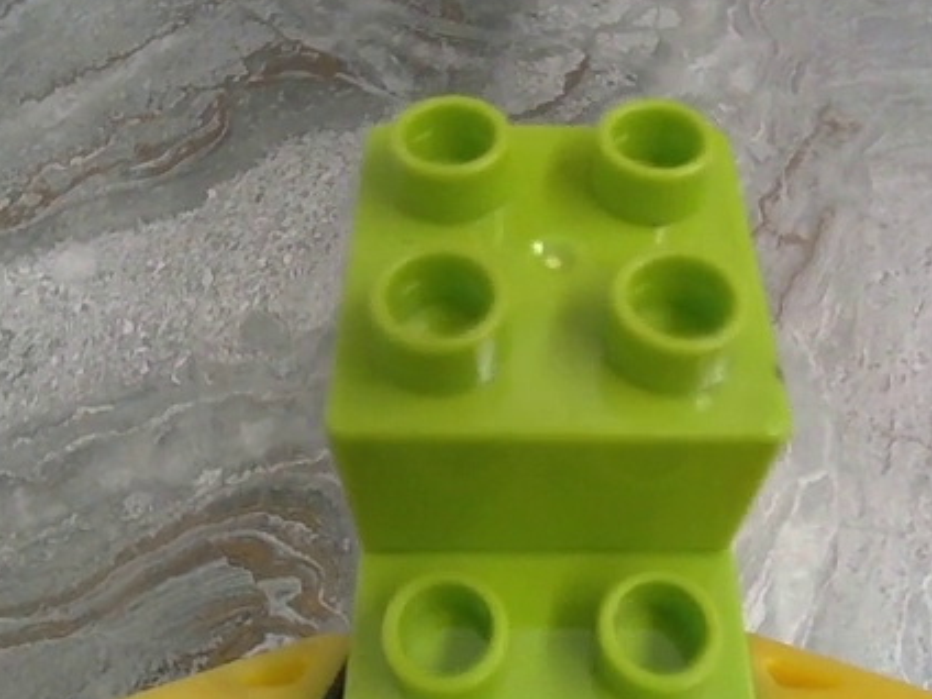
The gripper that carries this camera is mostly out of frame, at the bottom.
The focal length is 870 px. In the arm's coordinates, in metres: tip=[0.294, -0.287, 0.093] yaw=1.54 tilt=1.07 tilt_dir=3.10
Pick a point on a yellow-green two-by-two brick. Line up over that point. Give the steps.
Yellow-green two-by-two brick: pixel (559, 420)
Where the gripper would land: (535, 681)
Gap right in the picture ≈ 0.002 m
Gap up in the picture ≈ 0.006 m
Picture right, in the arm's axes = (cos(yaw), sin(yaw)) = (cos(1.54), sin(1.54)) = (0.031, 1.000)
Picture up, in the arm's axes = (-sin(yaw), cos(yaw)) = (-1.000, 0.031)
Move = gap right × picture right + gap up × picture up = 0.002 × (0.031, 1.000) + 0.006 × (-1.000, 0.031) = (-0.006, 0.002) m
New position = tip + move = (0.294, -0.287) + (-0.006, 0.002) = (0.288, -0.285) m
Distance to move = √((-0.006)² + 0.002²) = 0.006 m
Lined up before moving (within 0.02 m)? 0.006 < 0.02, so yes
